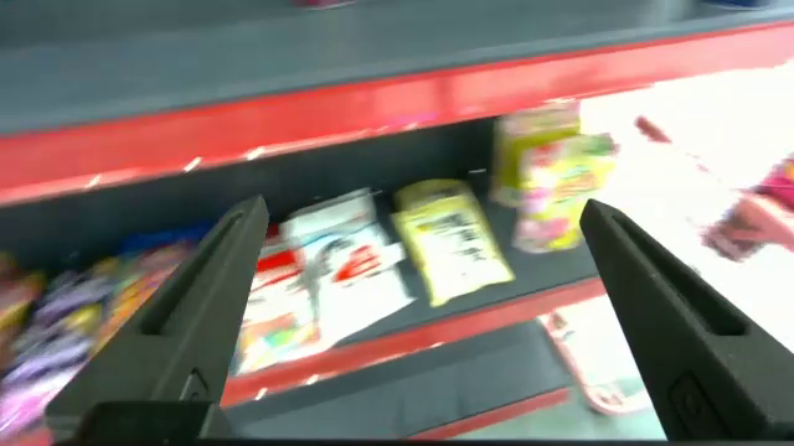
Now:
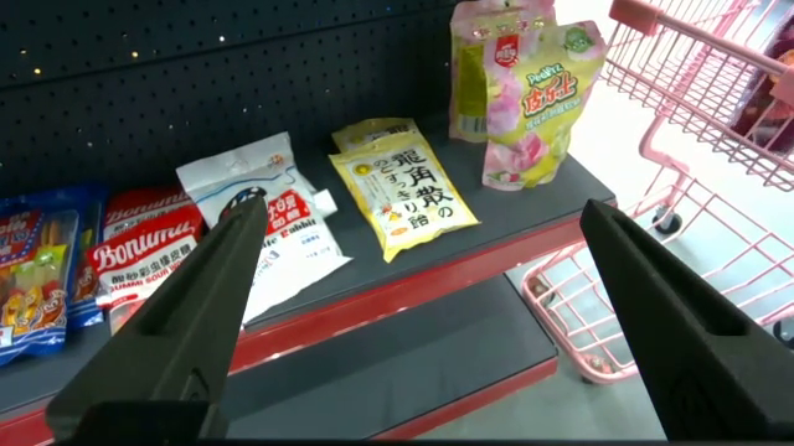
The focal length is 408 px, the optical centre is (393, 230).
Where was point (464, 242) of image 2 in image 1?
[498, 294]
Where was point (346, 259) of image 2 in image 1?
[409, 300]
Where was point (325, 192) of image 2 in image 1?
[396, 245]
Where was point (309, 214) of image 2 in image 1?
[381, 263]
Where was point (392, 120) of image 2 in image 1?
[447, 183]
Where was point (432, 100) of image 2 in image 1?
[480, 167]
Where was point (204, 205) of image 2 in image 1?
[301, 251]
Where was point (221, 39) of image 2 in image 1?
hidden
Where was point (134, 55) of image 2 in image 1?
hidden
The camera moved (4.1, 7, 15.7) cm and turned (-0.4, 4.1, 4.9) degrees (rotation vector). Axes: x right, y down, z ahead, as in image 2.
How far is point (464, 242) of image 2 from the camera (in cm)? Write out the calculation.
Same point in image 1: (498, 294)
Lens distortion: small
Corrected for the turn = (498, 294) rotated by (0.4, -4.1, -4.9) degrees = (472, 282)
Shift in y = 282 - 242 = 40 px
Pixels from centre = 282 - 230 = 52 px
Depth = (focal length × move down - pixels from centre × move ahead) / shift = (408 × 7 - 52 × 15.7) / 40 = (2856 - 816.4) / 40 = 2039.6 / 40 = 51.0 cm
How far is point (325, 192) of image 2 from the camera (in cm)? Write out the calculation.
Same point in image 1: (396, 245)
Lens distortion: small
Corrected for the turn = (396, 245) rotated by (0.4, -4.1, -4.9) degrees = (368, 243)
Shift in y = 243 - 192 = 51 px
Pixels from centre = 243 - 230 = 13 px
Depth = (focal length × move down - pixels from centre × move ahead) / shift = (408 × 7 - 13 × 15.7) / 51 = (2856 - 204.1) / 51 = 2651.9 / 51 = 52.0 cm
